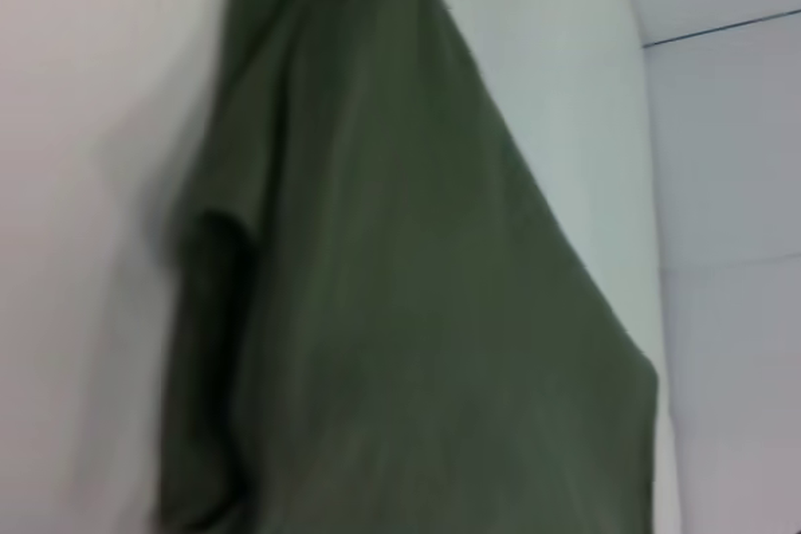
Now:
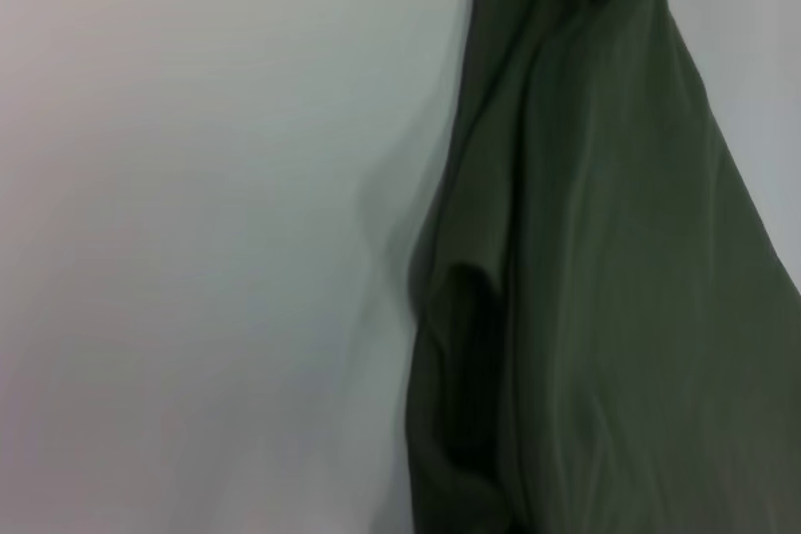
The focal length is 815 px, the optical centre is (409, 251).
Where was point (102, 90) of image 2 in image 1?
out of view
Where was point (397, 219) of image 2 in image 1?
[149, 167]
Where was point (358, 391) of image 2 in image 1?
[102, 344]
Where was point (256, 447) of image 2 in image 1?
out of view
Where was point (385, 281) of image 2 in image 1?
[135, 230]
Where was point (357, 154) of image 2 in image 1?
[96, 95]
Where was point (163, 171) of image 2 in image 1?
out of view
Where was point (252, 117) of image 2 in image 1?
out of view
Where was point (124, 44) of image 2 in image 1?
out of view
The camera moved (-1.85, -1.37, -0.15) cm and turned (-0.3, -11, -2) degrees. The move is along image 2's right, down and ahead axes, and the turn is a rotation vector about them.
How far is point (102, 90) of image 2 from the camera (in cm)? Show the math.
Match in image 1: out of view, so can't triangulate
Depth ~ 13.1 cm
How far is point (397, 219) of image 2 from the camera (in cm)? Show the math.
Match in image 1: (149, 167)
Lens distortion: small
Without the rotation = (149, 167) rotated by (0.3, 11, 2) degrees = (316, 160)
Disparity in x = 316 - 397 = -81 px
Pixels from centre = 316 - 409 = -93 px
Depth = (focal length * move right - pixels from centre * move ahead) / disparity = (815 * (-1.85) - (-93) * (-0.15)) / (-81) = (-1507.75 - 13.95) / (-81) = -1521.7 / (-81) = 18.8 cm
